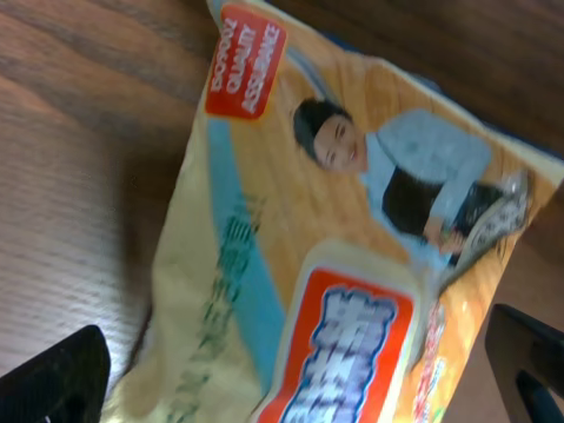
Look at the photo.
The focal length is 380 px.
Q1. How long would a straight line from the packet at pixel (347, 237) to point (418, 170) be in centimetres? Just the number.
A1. 3.2

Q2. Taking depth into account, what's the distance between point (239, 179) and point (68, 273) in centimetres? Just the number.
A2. 7.1

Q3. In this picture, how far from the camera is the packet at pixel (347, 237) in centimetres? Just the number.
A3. 9.8

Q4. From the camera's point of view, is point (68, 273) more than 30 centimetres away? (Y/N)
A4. N

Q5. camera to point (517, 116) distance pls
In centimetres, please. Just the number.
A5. 14.2

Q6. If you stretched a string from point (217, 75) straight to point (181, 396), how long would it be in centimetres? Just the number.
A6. 7.8

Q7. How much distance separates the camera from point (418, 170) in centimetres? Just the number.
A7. 11.1

